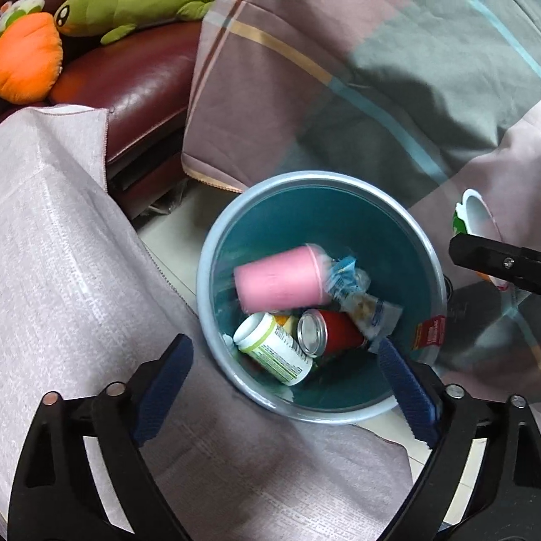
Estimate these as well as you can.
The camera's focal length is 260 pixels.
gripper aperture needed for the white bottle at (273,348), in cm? approx. 4.7 centimeters
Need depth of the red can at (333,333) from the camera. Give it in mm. approx. 258 millimeters
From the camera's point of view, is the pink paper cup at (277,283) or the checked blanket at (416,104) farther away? the pink paper cup
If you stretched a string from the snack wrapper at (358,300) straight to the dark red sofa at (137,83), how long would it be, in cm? approx. 50.2 centimeters
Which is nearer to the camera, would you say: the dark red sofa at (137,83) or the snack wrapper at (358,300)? the snack wrapper
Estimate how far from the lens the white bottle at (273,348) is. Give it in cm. approx. 26.3 centimeters
